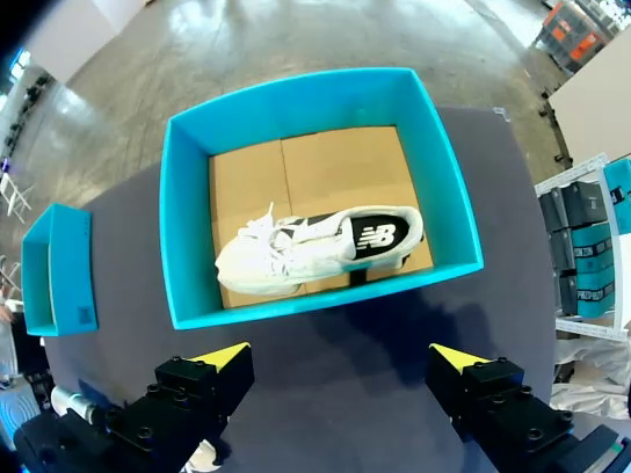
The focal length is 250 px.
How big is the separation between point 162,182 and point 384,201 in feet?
1.103

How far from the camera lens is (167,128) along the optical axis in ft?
0.957

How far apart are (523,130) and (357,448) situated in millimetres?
2168

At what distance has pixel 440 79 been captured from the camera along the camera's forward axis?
1.339 m

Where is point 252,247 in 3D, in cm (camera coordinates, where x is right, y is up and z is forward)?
(-8.4, -1.4, 31.6)

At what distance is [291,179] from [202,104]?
0.640ft

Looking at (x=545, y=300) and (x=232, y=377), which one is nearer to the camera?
(x=232, y=377)

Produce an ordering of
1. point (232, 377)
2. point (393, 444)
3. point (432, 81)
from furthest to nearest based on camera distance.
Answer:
point (432, 81) > point (393, 444) > point (232, 377)

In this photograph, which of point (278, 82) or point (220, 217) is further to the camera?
point (220, 217)

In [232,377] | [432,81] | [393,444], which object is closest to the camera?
[232,377]

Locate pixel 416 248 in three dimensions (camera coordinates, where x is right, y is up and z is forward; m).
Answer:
(0.163, -0.018, 0.368)

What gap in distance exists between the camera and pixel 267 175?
16.05 inches

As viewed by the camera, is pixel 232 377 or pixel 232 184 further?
pixel 232 184

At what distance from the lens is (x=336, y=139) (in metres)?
0.411

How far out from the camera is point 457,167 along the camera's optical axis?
252 millimetres

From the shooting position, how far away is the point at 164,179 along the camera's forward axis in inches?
10.85

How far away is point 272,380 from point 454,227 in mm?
370

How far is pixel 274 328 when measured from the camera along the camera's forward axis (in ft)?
1.215

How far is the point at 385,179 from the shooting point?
39.3 centimetres

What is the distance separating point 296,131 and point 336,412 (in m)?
0.493

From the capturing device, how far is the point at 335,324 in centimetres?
36.5

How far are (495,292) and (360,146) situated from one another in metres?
0.366

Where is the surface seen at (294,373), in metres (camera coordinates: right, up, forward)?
(-0.040, -0.224, 0.355)
